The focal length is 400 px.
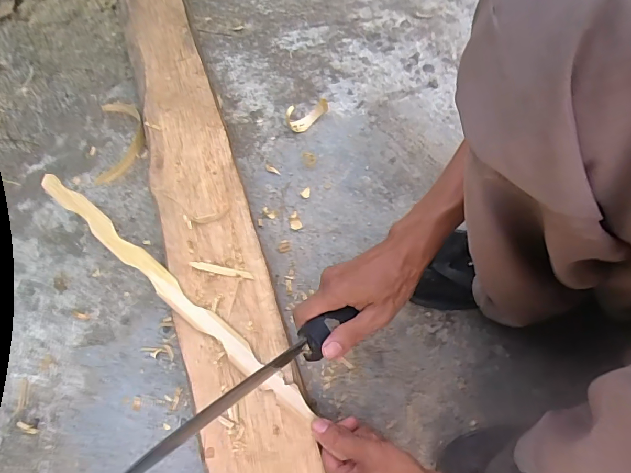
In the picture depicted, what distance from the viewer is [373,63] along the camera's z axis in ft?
2.302

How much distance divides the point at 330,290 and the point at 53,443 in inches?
14.95

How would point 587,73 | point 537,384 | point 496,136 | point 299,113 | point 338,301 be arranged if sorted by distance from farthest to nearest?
point 299,113
point 537,384
point 338,301
point 496,136
point 587,73

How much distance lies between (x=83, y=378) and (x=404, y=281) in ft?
1.335

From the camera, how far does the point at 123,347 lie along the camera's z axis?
501 mm

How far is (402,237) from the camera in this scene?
1.295ft

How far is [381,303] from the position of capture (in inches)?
14.41

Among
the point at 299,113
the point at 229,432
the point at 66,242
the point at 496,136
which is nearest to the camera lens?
the point at 496,136

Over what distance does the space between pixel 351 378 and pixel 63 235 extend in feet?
1.478

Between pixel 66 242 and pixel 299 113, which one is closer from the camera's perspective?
pixel 66 242

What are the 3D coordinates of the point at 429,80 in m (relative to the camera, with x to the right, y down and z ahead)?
(0.196, -0.268, 0.679)

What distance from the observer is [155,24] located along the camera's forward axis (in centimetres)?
67.0

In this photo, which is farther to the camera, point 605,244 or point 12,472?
point 12,472

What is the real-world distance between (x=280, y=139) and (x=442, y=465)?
494mm

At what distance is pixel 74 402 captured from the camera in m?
0.474

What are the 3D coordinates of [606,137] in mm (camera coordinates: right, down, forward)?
(105, -36, 143)

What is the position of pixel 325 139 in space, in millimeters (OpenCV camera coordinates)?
(16, -156, 634)

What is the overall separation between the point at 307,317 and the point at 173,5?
1.975 ft

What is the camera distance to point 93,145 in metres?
0.632

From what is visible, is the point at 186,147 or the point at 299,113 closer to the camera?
the point at 186,147

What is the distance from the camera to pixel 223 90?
0.677 m

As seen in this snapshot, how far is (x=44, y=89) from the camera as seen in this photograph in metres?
0.682

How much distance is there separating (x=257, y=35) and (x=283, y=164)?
0.294 meters
